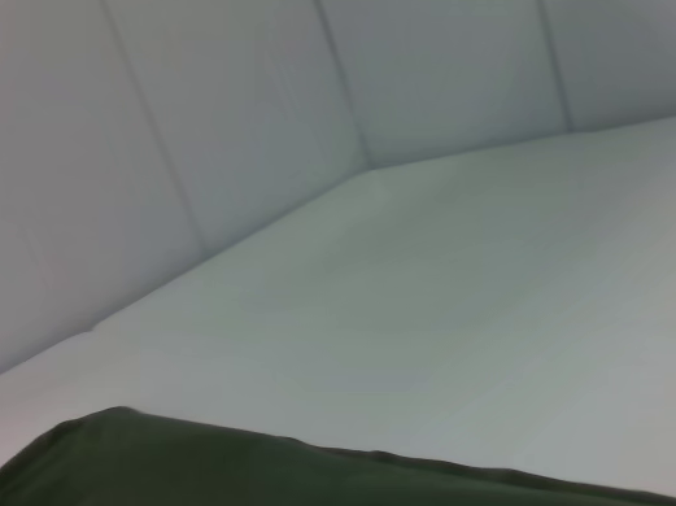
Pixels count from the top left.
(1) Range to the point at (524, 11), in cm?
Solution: 108.1 cm.
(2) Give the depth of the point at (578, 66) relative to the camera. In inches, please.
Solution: 42.0 in.
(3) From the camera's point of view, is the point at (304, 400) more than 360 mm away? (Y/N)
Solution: Y.
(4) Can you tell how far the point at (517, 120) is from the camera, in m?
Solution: 1.162 m.
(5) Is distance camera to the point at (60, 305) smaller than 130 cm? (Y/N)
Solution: Y.
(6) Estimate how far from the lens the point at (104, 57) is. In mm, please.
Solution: 1040 mm.
